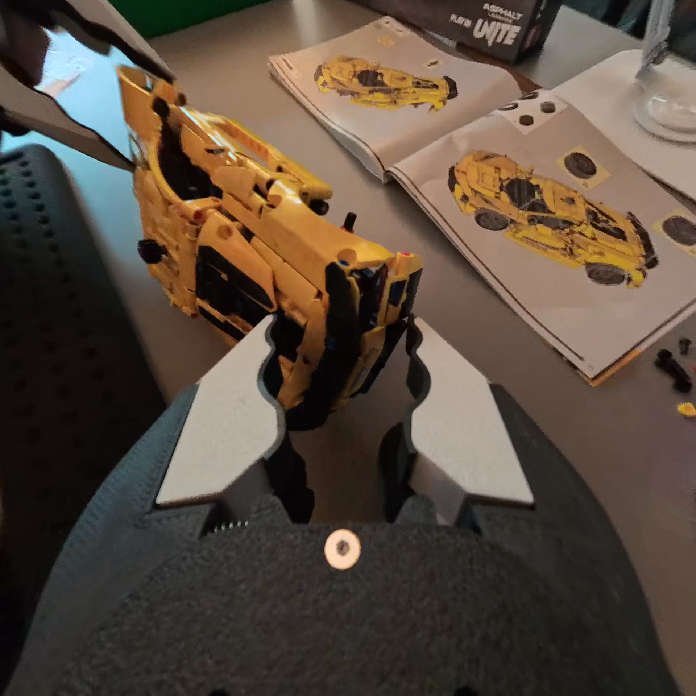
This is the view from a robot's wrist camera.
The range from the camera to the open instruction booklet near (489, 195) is 274mm.
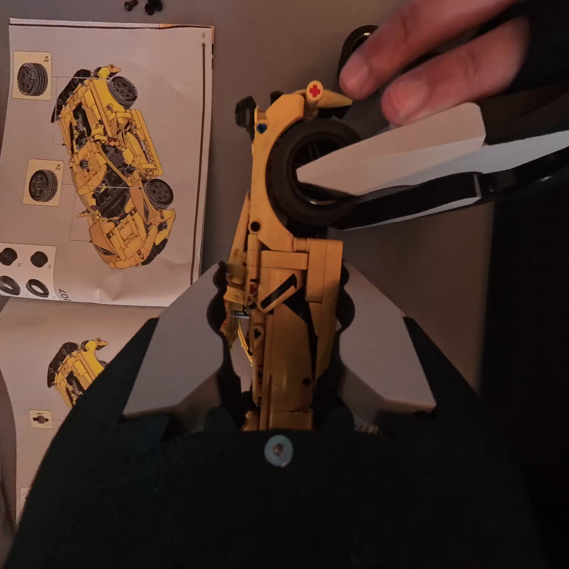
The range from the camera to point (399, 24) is 90mm.
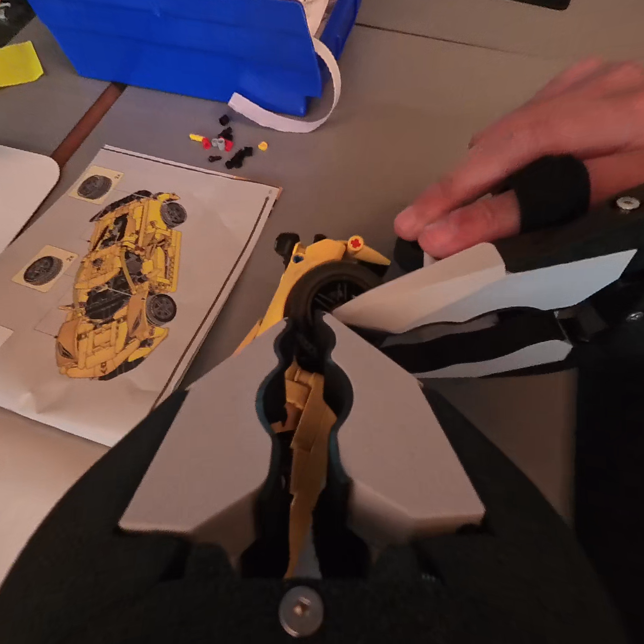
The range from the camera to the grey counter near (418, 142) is 388mm.
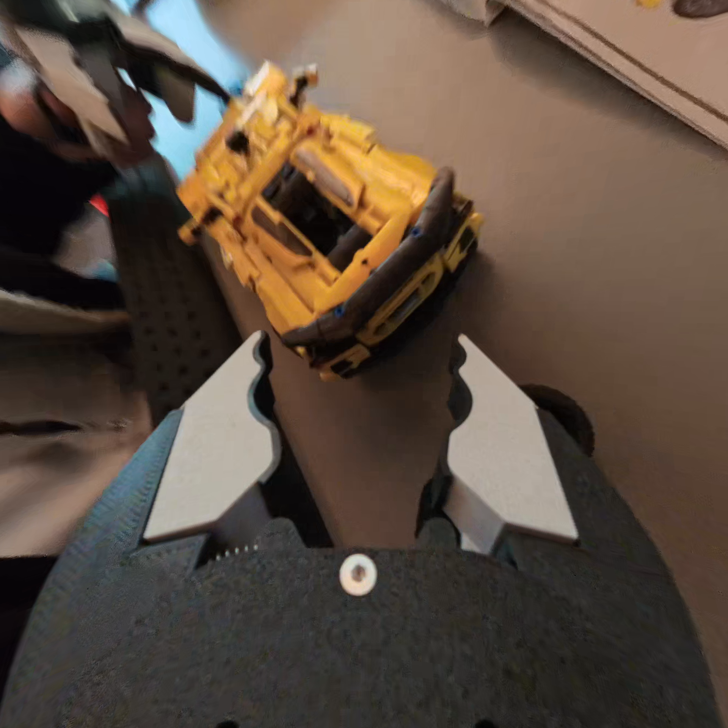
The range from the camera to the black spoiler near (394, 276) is 137mm.
